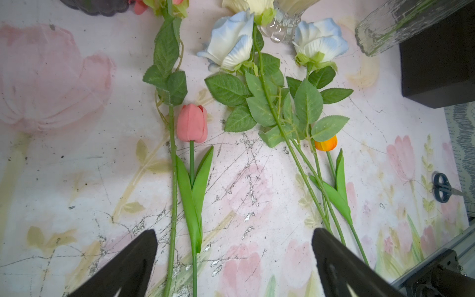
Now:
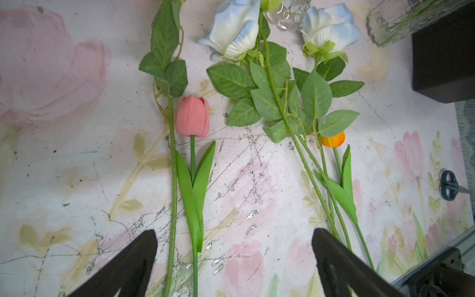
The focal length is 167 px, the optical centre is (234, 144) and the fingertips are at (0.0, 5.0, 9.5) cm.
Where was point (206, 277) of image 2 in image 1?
[205, 278]
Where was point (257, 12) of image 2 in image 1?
[251, 27]
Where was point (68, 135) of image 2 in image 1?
[75, 141]
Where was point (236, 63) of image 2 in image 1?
[232, 73]
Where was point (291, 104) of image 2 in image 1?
[285, 111]
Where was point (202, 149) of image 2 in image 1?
[200, 154]
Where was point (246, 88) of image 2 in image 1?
[241, 96]
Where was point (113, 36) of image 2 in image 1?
[118, 50]
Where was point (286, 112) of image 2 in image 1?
[280, 118]
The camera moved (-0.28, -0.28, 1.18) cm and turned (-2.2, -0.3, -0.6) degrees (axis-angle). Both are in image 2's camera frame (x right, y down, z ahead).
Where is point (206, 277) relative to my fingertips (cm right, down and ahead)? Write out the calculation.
Match in image 1: (205, 278)
Lens distortion: small
Corrected for the turn = (205, 278) rotated by (2.2, 0.3, 0.6) degrees = (205, 267)
Disparity in y = 267 - 277 = -10 px
Pixels from centre = 267 - 144 = 123 px
Depth = (focal length · move down - pixels from centre · move ahead) / disparity = (167 · (-0.28) - 123 · 1.18) / (-10) = (-46.76 - 145.14) / (-10) = -191.9 / (-10) = 19.2 cm
Right of the camera ≈ -3.2 cm
Down from the camera ≈ 14.4 cm
From the fingertips = (right, down, depth) - fingertips = (-3.2, 14.4, 19.2) - (0.0, 5.0, 9.5) = (-3.2, 9.4, 9.7) cm
Between the fingers? no
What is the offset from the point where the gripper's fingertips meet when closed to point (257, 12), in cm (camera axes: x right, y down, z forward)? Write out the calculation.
Match in image 1: (251, 27)
Lens distortion: small
Corrected for the turn = (251, 27) rotated by (2.2, 0.3, 0.6) degrees = (254, 17)
Disparity in y = 17 - 12 = 5 px, too small to triangulate
Depth by eye ≈ 18.3 cm
Right of the camera ≈ 2.6 cm
Down from the camera ≈ -13.6 cm
From the fingertips = (right, down, depth) - fingertips = (2.6, -13.6, 18.3) - (0.0, 5.0, 9.5) = (2.6, -18.6, 8.8) cm
Between the fingers? no
